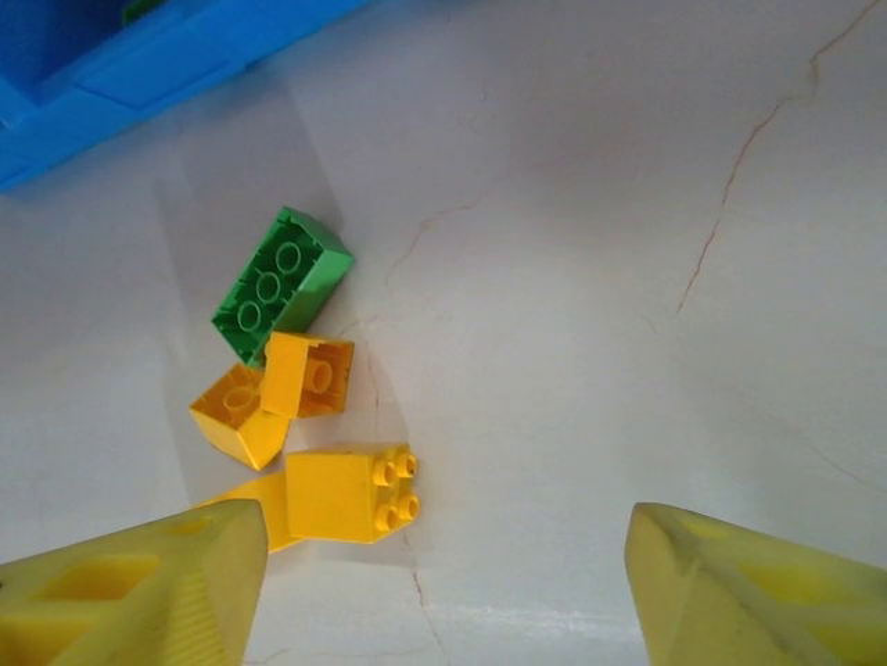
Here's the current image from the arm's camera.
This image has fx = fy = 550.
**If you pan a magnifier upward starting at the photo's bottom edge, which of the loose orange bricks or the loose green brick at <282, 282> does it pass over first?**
the loose orange bricks

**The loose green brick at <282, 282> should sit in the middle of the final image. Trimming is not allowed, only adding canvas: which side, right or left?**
left

